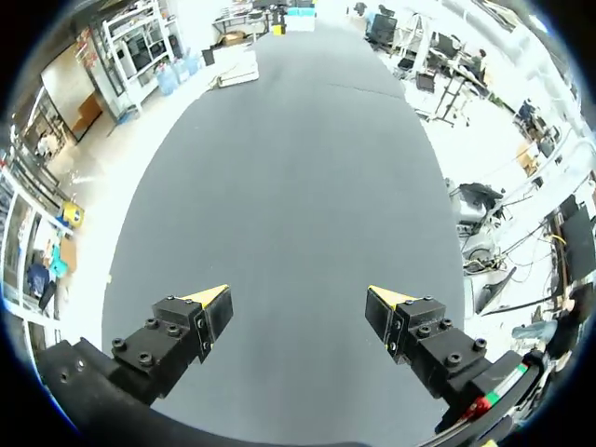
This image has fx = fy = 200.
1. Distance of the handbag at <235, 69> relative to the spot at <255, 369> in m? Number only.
0.776
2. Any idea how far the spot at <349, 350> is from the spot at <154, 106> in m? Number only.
3.600
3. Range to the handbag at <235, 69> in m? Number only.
0.486
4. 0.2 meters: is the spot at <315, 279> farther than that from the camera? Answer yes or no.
Yes.
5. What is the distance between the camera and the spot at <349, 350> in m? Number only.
0.222
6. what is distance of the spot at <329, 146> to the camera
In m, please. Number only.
0.374
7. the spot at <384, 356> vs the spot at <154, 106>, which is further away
spot at <154, 106>
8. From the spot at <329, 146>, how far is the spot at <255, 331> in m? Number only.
0.353
